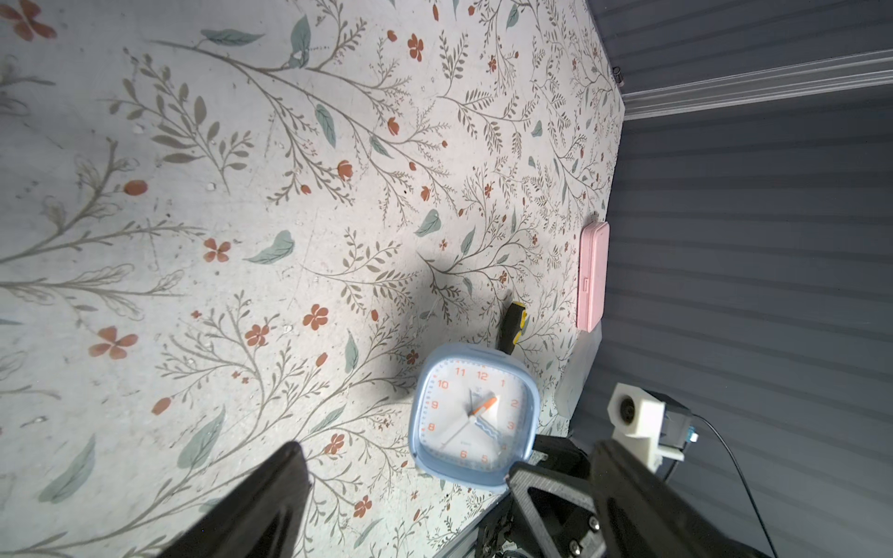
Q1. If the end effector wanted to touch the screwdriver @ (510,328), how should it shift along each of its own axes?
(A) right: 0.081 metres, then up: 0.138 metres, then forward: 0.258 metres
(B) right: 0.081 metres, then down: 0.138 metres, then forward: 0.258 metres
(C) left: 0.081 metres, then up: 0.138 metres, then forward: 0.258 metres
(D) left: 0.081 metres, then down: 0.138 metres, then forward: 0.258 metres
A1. B

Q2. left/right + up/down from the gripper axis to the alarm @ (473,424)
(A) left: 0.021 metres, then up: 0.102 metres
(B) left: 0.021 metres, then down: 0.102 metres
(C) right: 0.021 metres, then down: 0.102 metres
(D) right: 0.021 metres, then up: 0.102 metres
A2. C

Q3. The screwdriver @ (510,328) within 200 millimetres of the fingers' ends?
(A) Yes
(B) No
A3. B

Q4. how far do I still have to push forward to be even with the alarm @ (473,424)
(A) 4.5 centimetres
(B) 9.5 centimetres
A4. B

